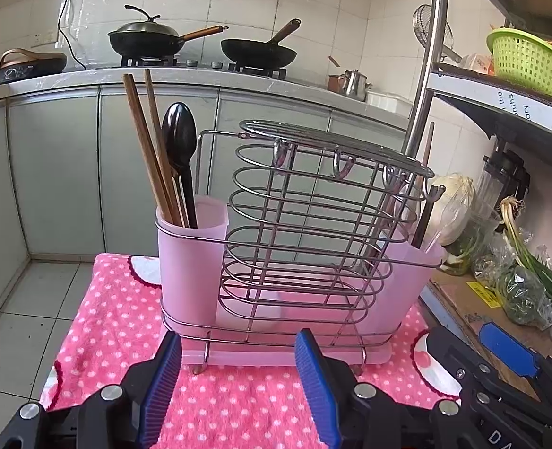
Which one is closer to the lens, the spot at [184, 318] or the black spoon, in this image? Tell me briefly.
I'd say the black spoon.
ok so the pink polka-dot towel at [243, 440] and the spot at [397, 133], which one is further away from the camera in this shot
Tell me briefly.
Probably the spot at [397, 133].
